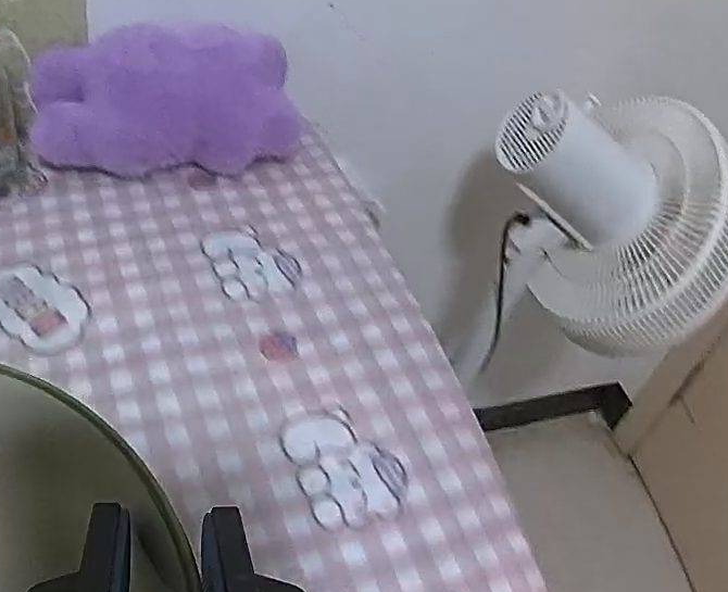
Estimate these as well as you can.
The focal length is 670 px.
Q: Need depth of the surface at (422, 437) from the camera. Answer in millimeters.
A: 404 mm
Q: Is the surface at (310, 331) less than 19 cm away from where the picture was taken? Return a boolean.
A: false
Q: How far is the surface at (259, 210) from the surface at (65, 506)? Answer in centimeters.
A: 42.6 cm
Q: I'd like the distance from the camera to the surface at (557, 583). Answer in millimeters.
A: 1154 mm
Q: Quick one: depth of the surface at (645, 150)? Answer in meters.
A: 0.662 m
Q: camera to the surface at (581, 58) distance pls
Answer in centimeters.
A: 75.9 cm
